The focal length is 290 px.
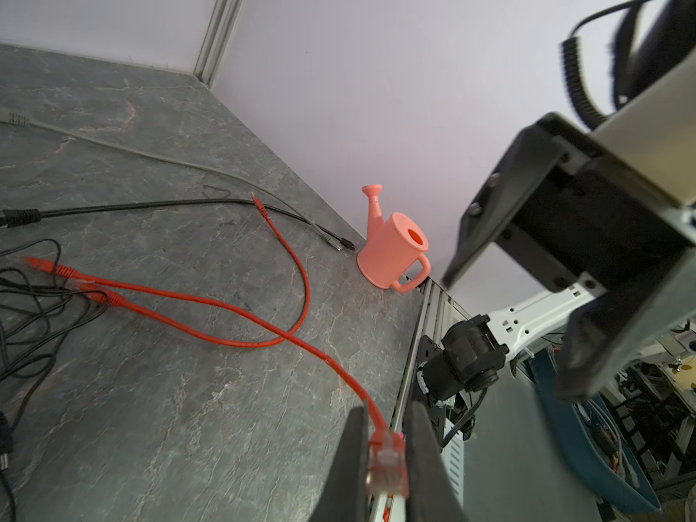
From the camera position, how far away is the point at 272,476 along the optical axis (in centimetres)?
29.0

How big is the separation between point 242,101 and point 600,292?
2.652 feet

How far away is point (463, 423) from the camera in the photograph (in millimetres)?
473

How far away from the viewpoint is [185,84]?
654mm

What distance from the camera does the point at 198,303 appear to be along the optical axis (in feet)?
1.178

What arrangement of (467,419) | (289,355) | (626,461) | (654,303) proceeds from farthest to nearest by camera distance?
(626,461) > (467,419) > (289,355) > (654,303)

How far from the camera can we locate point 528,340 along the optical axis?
392mm

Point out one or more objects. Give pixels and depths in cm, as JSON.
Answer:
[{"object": "orange plug", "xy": [387, 461], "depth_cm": 8.3}]

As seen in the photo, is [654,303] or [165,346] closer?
[654,303]

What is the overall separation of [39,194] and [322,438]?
0.382 metres

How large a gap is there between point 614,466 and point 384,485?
88.3 centimetres

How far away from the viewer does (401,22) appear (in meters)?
0.577

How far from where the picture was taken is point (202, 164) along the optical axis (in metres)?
0.518

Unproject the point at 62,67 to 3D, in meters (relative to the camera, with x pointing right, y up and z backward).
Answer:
(-0.411, 0.264, -0.475)

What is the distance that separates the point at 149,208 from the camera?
405 mm

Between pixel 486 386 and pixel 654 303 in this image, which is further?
pixel 486 386

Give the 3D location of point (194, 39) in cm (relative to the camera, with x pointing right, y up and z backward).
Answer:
(-33.2, 45.6, -68.3)

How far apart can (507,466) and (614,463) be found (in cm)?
38.2
